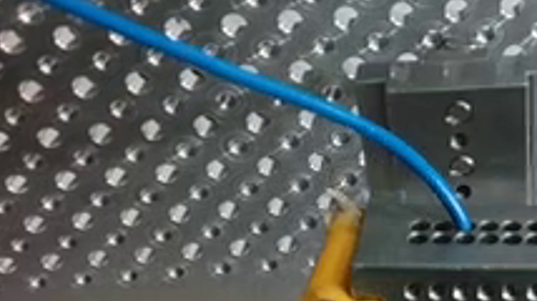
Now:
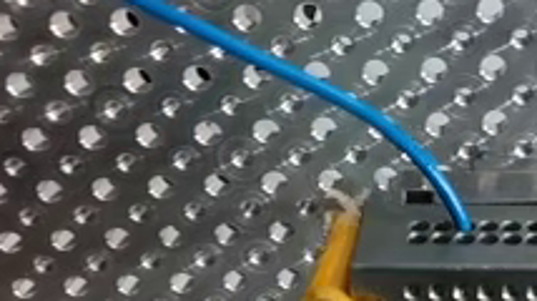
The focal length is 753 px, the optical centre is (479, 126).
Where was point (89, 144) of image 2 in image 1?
[64, 44]
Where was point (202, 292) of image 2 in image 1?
[186, 181]
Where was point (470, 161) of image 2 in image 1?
[434, 49]
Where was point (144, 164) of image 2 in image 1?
[119, 61]
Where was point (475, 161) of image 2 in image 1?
[439, 49]
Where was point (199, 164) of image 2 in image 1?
[173, 59]
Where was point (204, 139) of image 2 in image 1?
[175, 35]
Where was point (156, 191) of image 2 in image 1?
[134, 88]
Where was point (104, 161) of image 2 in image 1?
[80, 60]
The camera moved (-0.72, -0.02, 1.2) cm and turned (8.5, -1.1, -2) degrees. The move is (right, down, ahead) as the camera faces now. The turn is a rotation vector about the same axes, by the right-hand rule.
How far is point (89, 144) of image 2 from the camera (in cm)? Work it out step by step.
In image 1: (64, 44)
Lens distortion: small
With the camera's turn undone = (64, 44) rotated by (-8.5, 1.1, 2) degrees = (86, 142)
Disparity in x = 86 − 89 = -3 px, too small to triangulate
Depth ≈ 26.4 cm
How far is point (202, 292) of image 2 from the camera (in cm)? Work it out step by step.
In image 1: (186, 181)
Lens distortion: small
With the camera's turn undone = (186, 181) rotated by (-8.5, 1.1, 2) degrees = (193, 284)
Disparity in x = 193 − 202 = -9 px, too small to triangulate
Depth ≈ 28.6 cm
